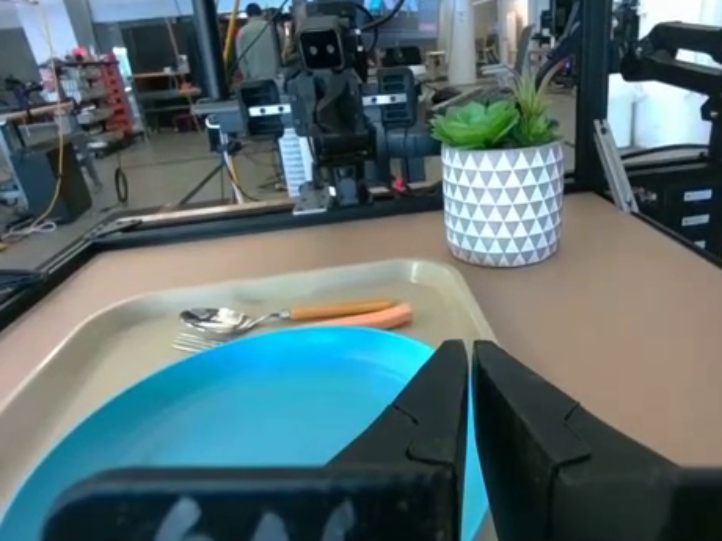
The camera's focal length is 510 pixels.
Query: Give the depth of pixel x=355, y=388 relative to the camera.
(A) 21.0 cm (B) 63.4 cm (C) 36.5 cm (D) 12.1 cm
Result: C
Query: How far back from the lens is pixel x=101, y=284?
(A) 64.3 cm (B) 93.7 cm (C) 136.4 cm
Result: A
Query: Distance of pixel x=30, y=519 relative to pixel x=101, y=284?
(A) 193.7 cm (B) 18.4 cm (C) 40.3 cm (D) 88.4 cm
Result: C
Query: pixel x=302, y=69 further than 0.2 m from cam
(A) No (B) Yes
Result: B
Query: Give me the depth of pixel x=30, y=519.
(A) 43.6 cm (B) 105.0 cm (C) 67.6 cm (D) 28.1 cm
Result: D
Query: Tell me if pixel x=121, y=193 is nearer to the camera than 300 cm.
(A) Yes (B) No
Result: B
